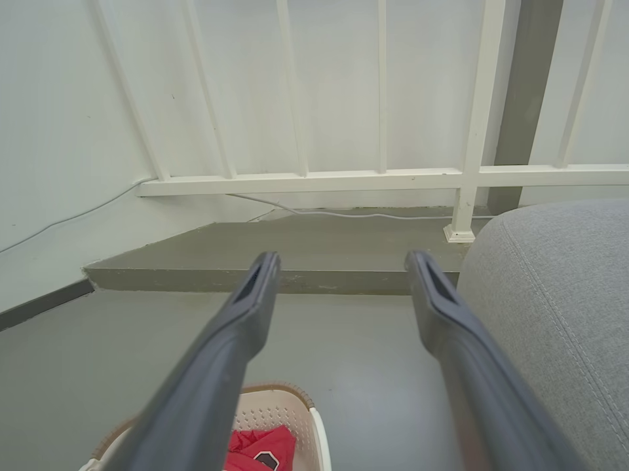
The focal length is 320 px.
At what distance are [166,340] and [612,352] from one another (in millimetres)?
783

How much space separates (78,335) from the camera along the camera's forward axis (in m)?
0.794

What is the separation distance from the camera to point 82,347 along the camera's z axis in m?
0.759

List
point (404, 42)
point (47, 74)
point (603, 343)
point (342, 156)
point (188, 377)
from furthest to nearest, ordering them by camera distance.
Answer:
point (342, 156) → point (404, 42) → point (47, 74) → point (603, 343) → point (188, 377)

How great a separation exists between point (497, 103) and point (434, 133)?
0.621 ft

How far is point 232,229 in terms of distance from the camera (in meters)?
1.012

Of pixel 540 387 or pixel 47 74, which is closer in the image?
pixel 540 387

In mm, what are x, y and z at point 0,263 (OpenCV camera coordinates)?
(-769, 70, 788)

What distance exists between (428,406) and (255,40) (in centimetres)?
97.4

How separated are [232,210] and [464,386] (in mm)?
1072

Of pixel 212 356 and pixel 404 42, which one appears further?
pixel 404 42

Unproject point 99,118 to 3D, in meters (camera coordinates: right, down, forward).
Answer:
(-0.522, -0.287, 0.789)

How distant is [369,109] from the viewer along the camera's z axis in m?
0.931

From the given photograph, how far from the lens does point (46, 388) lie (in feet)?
2.198

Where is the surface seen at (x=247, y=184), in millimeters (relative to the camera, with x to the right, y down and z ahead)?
(-172, -131, 835)

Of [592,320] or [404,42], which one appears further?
[404,42]

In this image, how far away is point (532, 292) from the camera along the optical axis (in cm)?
31.7

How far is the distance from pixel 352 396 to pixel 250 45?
0.918 metres

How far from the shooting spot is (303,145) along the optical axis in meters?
0.777

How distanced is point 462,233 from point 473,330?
32.35 inches

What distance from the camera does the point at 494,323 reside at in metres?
0.353

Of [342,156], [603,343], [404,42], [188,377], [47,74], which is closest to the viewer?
[188,377]

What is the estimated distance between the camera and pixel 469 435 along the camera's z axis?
2.37 inches
